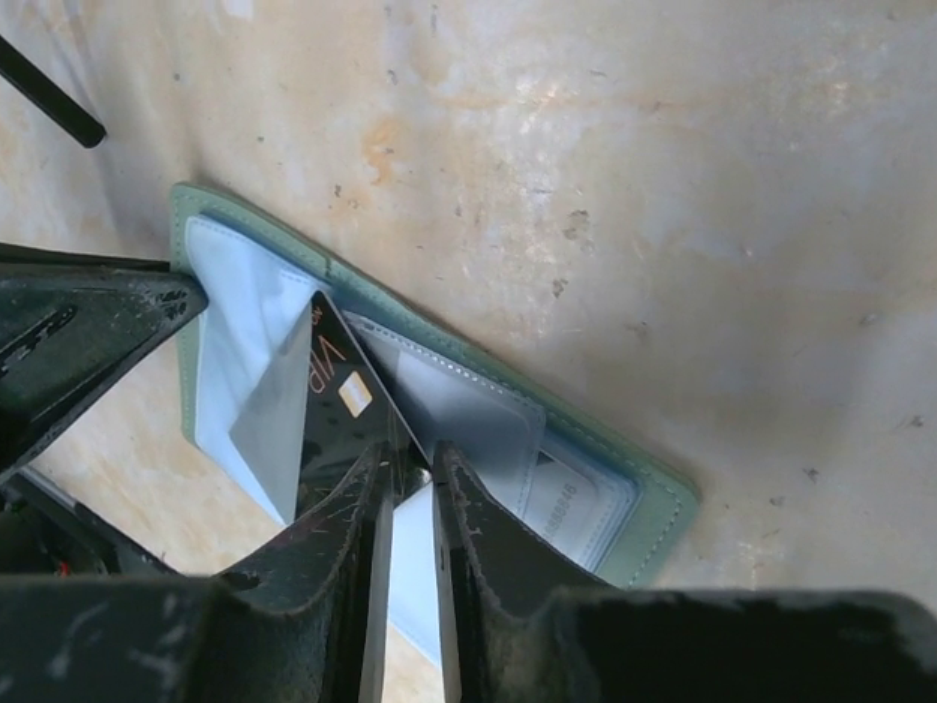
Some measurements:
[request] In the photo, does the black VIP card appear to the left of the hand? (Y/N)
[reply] Y
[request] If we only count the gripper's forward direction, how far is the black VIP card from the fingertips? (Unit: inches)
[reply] 0.6 inches
